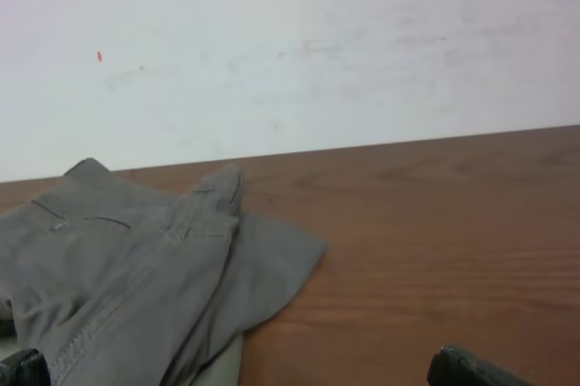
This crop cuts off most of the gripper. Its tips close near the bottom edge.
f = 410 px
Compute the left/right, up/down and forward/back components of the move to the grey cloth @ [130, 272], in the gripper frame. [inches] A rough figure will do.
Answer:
Left: 3 inches, down: 3 inches and forward: 6 inches.
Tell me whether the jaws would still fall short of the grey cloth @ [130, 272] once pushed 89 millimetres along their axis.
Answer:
Yes.
